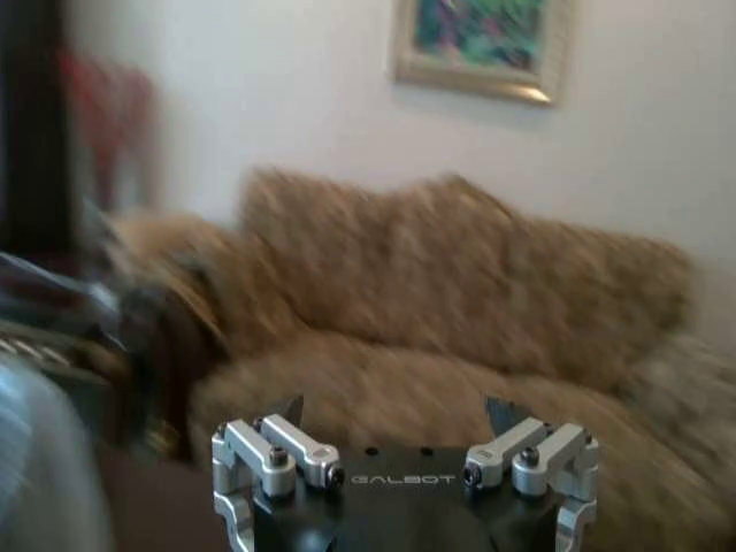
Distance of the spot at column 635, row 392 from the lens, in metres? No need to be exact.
1.5 meters
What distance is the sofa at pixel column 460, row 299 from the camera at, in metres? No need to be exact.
1.7 meters
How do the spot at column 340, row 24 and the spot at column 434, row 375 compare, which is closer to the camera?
the spot at column 434, row 375
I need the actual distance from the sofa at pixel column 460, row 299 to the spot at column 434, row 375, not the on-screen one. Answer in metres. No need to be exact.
0.3 meters
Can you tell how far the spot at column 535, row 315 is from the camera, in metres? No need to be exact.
1.6 meters
